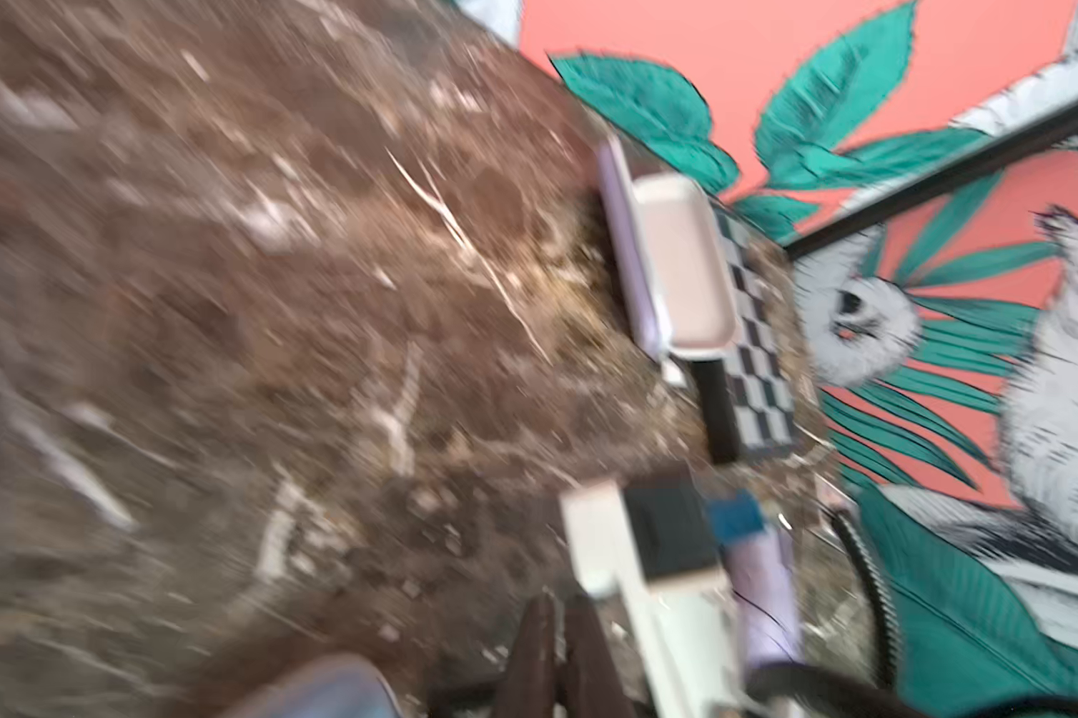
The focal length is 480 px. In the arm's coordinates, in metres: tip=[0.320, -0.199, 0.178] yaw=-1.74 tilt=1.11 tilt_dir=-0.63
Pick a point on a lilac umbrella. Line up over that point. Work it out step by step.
Lilac umbrella: pixel (763, 597)
Spot straight below the gripper: (290, 609)
Gap right in the image ≈ 0.350 m
Gap up in the image ≈ 0.004 m
Image right, in the arm's axes = (cos(yaw), sin(yaw)) = (cos(-1.74), sin(-1.74)) = (-0.168, -0.986)
Image up, in the arm's axes = (-sin(yaw), cos(yaw)) = (0.986, -0.168)
Move = gap right × image right + gap up × image up = 0.350 × (-0.168, -0.986) + 0.004 × (0.986, -0.168) = (-0.055, -0.346) m
New position = tip + move = (0.320, -0.199) + (-0.055, -0.346) = (0.265, -0.545) m
Length of the move = √((-0.055)² + (-0.346)²) = 0.350 m
Lined up before the move (within 0.02 m)? 0.350 ≥ 0.02, so no
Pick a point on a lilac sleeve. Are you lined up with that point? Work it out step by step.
Lilac sleeve: pixel (631, 255)
Spot straight below the gripper: (290, 609)
Gap right in the image ≈ 0.189 m
Gap up in the image ≈ 0.237 m
Image right, in the arm's axes = (cos(yaw), sin(yaw)) = (cos(-1.74), sin(-1.74)) = (-0.168, -0.986)
Image up, in the arm's axes = (-sin(yaw), cos(yaw)) = (0.986, -0.168)
Move = gap right × image right + gap up × image up = 0.189 × (-0.168, -0.986) + 0.237 × (0.986, -0.168) = (0.202, -0.226) m
New position = tip + move = (0.320, -0.199) + (0.202, -0.226) = (0.522, -0.425) m
Length of the move = √(0.202² + (-0.226)²) = 0.303 m
Lined up (within 0.02 m)? 0.303 ≥ 0.02, so no
